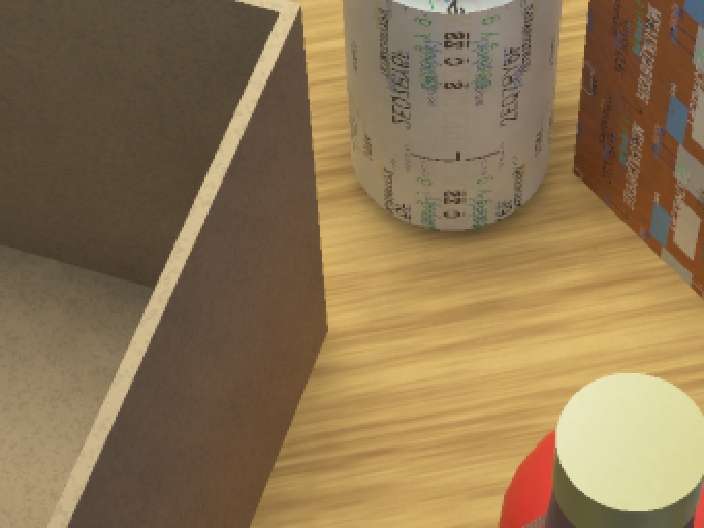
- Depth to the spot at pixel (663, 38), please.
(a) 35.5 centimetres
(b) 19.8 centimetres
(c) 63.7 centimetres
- c
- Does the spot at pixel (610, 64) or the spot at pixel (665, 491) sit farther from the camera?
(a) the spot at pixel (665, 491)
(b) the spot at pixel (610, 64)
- b
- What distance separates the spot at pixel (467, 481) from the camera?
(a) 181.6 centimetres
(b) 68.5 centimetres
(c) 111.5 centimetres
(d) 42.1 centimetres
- b
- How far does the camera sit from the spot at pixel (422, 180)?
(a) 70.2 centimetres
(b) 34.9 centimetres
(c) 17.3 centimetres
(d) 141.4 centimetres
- a
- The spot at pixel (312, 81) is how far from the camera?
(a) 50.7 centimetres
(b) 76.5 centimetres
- b
